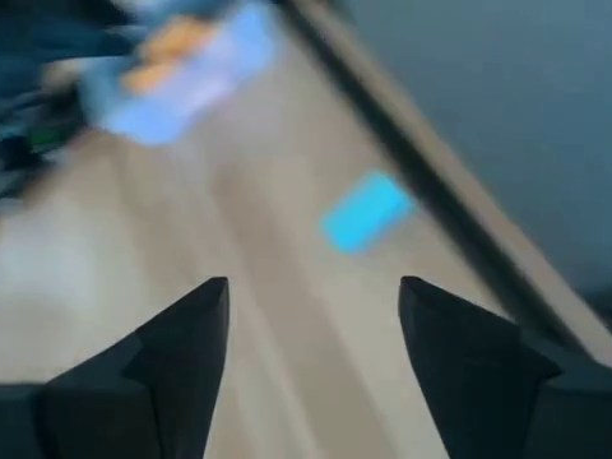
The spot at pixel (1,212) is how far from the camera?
51.9 cm
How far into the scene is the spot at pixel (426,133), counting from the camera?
30.7 cm
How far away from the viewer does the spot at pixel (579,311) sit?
23.7 cm
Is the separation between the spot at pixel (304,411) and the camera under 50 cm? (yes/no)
yes
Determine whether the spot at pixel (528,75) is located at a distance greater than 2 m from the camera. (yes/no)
no
